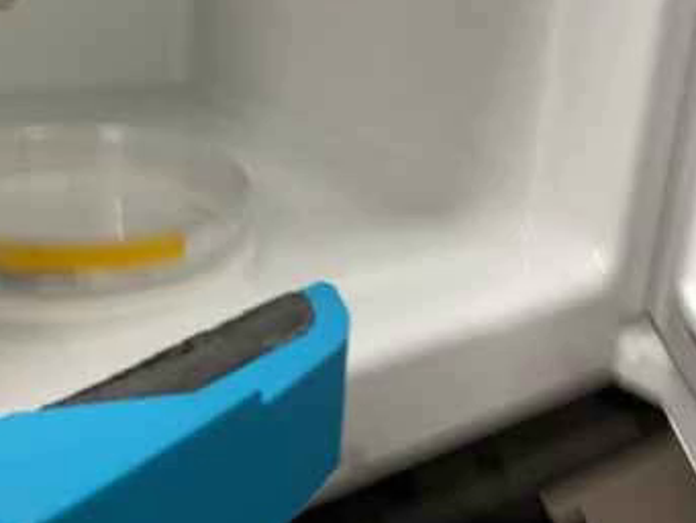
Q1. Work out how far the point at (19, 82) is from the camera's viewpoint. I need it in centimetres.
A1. 39.9

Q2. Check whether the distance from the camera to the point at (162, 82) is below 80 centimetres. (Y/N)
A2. Y

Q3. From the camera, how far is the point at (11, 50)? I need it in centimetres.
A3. 39.3

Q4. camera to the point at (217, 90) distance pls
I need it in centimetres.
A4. 41.6

